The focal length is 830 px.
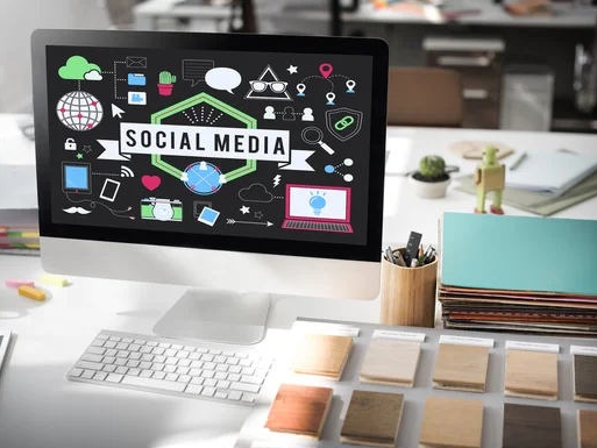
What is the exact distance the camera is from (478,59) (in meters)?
4.69

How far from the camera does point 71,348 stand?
1392 mm

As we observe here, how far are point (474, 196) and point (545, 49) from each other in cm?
404

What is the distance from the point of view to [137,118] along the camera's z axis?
1.36 m

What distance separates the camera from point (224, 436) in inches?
45.7

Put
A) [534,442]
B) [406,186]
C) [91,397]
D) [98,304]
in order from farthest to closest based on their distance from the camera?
[406,186] > [98,304] > [91,397] > [534,442]

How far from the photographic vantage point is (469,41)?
4.72 meters

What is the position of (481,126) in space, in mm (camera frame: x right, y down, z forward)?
(1027, -550, 4673)

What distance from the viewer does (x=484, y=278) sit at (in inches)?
53.5

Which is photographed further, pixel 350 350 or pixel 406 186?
pixel 406 186

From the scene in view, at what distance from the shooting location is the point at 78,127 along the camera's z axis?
4.54ft

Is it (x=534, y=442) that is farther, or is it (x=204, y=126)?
(x=204, y=126)

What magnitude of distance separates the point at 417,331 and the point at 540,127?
3.67 metres

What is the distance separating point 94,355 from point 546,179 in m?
1.20

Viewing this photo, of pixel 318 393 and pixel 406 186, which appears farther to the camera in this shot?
pixel 406 186

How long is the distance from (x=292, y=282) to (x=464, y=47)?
11.9 ft

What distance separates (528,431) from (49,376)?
730 mm

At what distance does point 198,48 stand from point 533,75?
3.78 metres

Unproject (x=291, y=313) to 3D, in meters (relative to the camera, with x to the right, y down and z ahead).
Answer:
(-0.01, 0.16, 1.50)

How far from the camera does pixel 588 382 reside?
117cm

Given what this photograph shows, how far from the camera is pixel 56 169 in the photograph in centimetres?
141

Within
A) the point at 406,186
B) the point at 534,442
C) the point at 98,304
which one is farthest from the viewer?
the point at 406,186

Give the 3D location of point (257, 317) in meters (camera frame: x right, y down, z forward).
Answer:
(-0.07, 0.16, 1.46)
